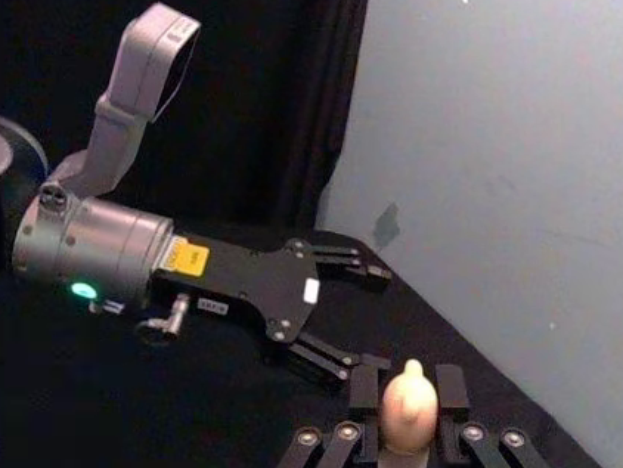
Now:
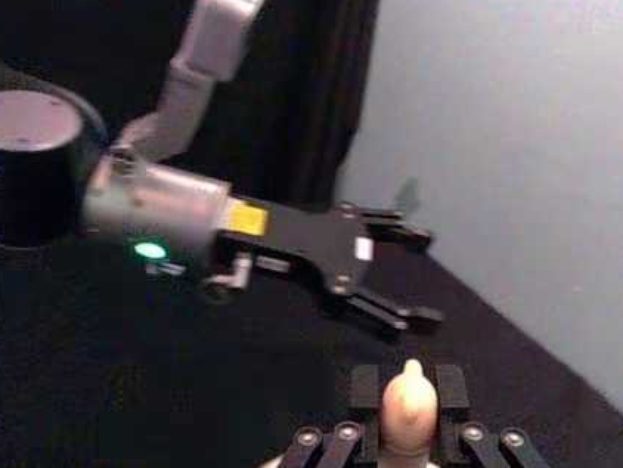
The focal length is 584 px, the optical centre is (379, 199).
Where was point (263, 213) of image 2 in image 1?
[205, 251]
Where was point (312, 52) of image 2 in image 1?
[295, 73]
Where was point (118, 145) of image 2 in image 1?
[47, 182]
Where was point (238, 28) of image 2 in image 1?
[166, 66]
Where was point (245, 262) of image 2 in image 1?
[183, 304]
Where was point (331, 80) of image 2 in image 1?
[314, 102]
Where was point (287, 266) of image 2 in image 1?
[228, 309]
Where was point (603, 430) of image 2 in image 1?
out of view
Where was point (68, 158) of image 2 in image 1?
out of view
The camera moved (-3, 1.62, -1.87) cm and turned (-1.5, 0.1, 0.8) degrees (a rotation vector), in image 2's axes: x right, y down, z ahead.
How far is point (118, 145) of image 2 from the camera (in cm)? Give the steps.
Same point in image 1: (47, 182)
Lens distortion: small
Corrected for the turn = (47, 182) rotated by (1.5, -0.1, -0.8) degrees = (45, 171)
Parallax in x = 45 - 118 = -73 px
Pixels from centre = 45 - 379 = -334 px
Depth = (focal length × move right - pixels from centre × move ahead) / parallax = (584 × (-3) - (-334) × (-1.87)) / (-73) = (-1752 - 624.58) / (-73) = -2376.58 / (-73) = 32.6 cm
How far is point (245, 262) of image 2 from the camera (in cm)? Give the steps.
Same point in image 1: (183, 304)
Lens distortion: small
Corrected for the turn = (183, 304) rotated by (1.5, -0.1, -0.8) degrees = (184, 291)
Parallax in x = 184 - 245 = -61 px
Pixels from centre = 184 - 379 = -195 px
Depth = (focal length × move right - pixels from centre × move ahead) / parallax = (584 × (-3) - (-195) × (-1.87)) / (-61) = (-1752 - 364.65) / (-61) = -2116.65 / (-61) = 34.7 cm
